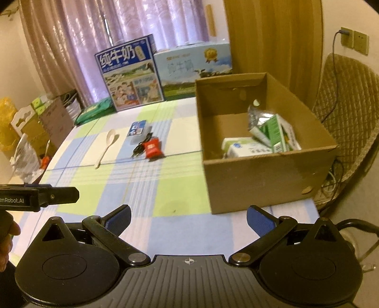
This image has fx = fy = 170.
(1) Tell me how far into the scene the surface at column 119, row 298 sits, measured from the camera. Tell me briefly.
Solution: Estimated at 3.5 cm.
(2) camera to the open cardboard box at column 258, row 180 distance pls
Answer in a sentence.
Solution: That's 24.1 cm.
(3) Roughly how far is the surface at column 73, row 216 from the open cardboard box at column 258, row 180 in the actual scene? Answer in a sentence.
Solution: The distance is about 41.3 cm.
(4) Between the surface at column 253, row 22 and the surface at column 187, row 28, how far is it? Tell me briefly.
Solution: Somewhere around 85.4 cm.
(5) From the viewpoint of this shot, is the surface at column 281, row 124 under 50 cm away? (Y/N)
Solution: Y
